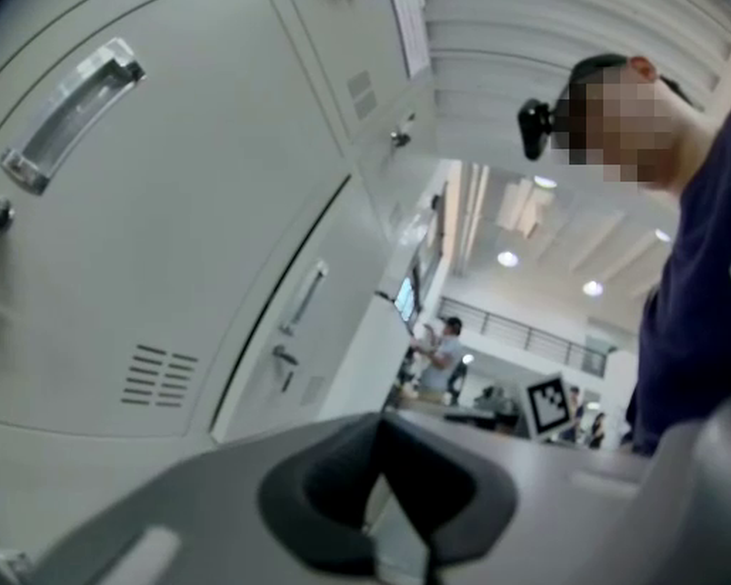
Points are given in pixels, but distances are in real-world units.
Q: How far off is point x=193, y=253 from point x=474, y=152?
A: About 1.594 meters apart.
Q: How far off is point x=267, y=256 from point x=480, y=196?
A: About 4.571 meters apart.
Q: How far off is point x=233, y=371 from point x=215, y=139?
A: About 0.234 meters apart.
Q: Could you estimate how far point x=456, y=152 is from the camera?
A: The depth is 1.242 meters.
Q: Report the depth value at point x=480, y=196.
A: About 3.694 meters.
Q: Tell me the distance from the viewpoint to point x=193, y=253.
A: 0.156 meters or so.
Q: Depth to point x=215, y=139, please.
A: Approximately 0.137 meters.
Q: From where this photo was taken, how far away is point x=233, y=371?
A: I'd say 0.221 meters.
